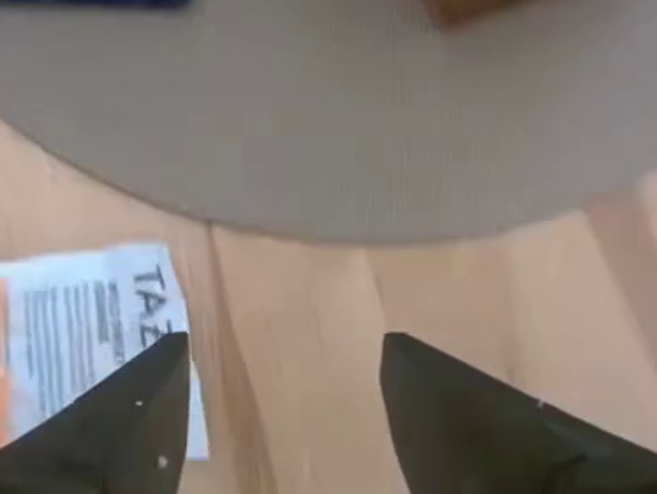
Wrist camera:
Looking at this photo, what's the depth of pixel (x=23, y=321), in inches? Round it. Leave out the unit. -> 6
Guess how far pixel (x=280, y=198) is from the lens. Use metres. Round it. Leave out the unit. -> 0.18
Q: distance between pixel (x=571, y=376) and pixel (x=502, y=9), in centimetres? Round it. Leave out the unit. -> 12
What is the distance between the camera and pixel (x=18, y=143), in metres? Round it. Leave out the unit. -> 0.17
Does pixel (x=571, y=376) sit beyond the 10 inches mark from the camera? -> no
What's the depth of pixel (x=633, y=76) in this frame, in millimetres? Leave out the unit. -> 210
